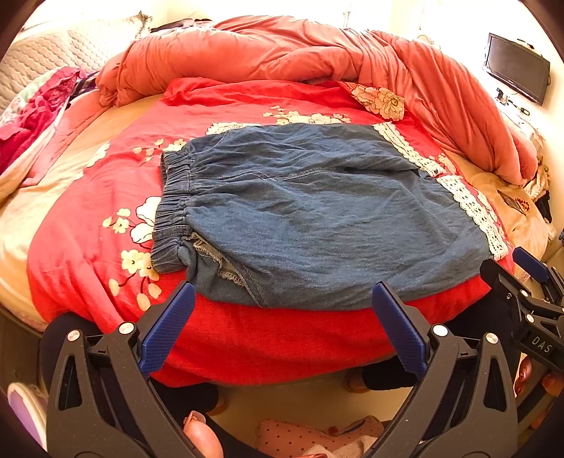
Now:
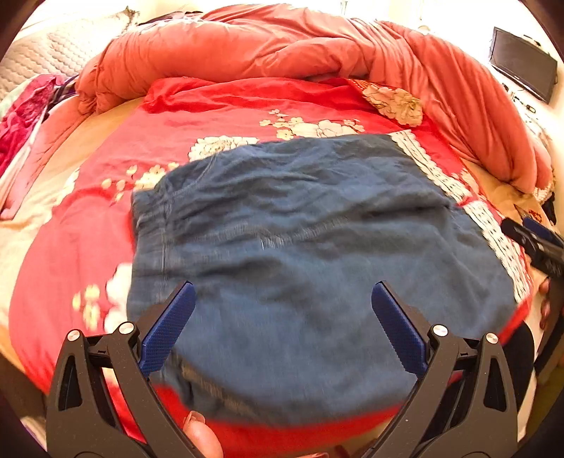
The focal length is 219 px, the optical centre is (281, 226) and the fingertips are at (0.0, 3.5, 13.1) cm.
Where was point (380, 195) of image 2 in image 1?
[352, 155]
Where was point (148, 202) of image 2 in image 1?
[176, 157]
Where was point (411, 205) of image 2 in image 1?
[380, 167]
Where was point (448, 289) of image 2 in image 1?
[414, 225]
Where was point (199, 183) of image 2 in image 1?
[215, 146]
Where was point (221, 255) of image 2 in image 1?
[231, 184]
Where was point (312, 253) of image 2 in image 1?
[296, 187]
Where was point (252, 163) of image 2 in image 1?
[256, 136]
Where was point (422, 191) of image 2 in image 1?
[390, 157]
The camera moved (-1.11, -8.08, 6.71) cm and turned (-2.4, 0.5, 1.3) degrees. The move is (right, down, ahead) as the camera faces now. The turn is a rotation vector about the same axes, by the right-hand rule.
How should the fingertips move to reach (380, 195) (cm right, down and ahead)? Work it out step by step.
In image 1: (352, 155)
Lens distortion: small
With the camera's turn undone = (352, 155) rotated by (2.4, -0.5, -1.3) degrees = (349, 143)
Parallax in y = 143 - 195 = -52 px
Pixels from centre = 143 - 226 = -83 px
Depth = (focal length * move down - pixels from centre * move ahead) / parallax = (219 * (-8.08) - (-83) * 6.71) / (-52) = (-1769.52 - (-556.93)) / (-52) = -1212.59 / (-52) = 23.3 cm
Right of the camera ~ 11.5 cm
Down from the camera ~ -3.6 cm
From the fingertips = (right, down, depth) - fingertips = (11.5, -3.6, 23.3) - (0.0, 3.5, 13.1) = (11.5, -7.1, 10.2) cm
Between the fingers? no
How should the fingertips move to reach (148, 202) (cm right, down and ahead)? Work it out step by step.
In image 1: (176, 157)
Lens distortion: too large to triangulate
Depth by eye ~ 20.9 cm
Right of the camera ~ -14.6 cm
Down from the camera ~ -2.6 cm
From the fingertips = (right, down, depth) - fingertips = (-14.6, -2.6, 20.9) - (0.0, 3.5, 13.1) = (-14.6, -6.1, 7.8) cm
Between the fingers? no
